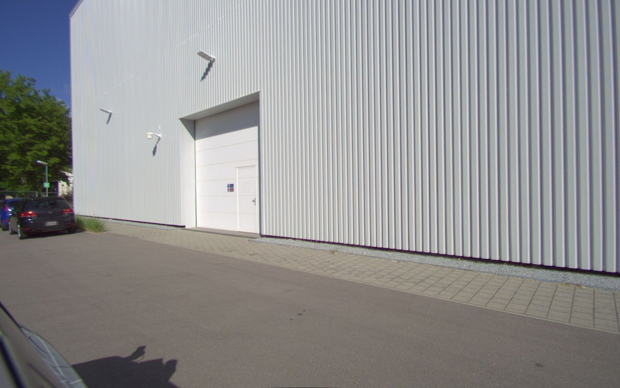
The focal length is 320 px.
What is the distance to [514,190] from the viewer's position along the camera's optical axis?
541cm

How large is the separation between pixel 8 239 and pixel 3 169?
27943 mm

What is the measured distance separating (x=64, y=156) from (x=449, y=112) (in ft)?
147

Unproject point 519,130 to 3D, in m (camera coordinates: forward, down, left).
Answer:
(5.32, -1.00, -3.55)

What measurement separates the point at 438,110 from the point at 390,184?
1704 mm

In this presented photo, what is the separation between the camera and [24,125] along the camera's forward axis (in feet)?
114

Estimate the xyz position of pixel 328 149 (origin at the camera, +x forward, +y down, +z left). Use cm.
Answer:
(798, -105, -57)

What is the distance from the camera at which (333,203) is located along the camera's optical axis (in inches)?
311

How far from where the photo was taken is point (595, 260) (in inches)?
186

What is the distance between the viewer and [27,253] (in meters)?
8.77

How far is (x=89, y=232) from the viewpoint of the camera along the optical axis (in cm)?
1304

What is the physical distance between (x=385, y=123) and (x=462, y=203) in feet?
7.33

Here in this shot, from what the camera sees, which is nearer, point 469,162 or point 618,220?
point 618,220

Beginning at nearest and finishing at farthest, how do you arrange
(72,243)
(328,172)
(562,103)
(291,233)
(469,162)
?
(562,103), (469,162), (328,172), (291,233), (72,243)

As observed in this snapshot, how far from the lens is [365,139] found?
727cm

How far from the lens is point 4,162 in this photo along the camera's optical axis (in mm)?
35950

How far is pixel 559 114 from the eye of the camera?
16.3 feet

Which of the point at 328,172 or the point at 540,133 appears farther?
the point at 328,172

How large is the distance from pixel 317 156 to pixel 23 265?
7174mm

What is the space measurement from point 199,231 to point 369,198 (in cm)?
740

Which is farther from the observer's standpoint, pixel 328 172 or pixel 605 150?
pixel 328 172

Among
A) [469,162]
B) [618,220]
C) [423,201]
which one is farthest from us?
[423,201]

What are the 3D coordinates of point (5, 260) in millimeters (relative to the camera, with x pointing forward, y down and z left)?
(7816, 1601, 7265)
